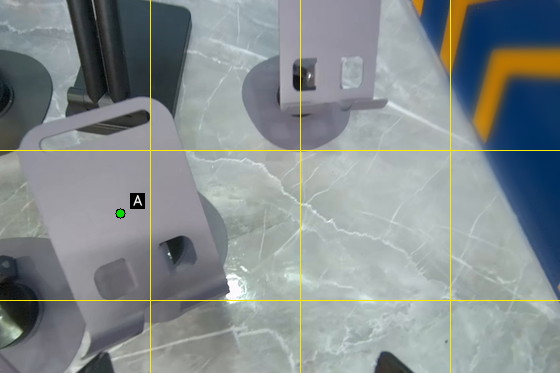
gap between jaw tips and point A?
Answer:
2.9 in
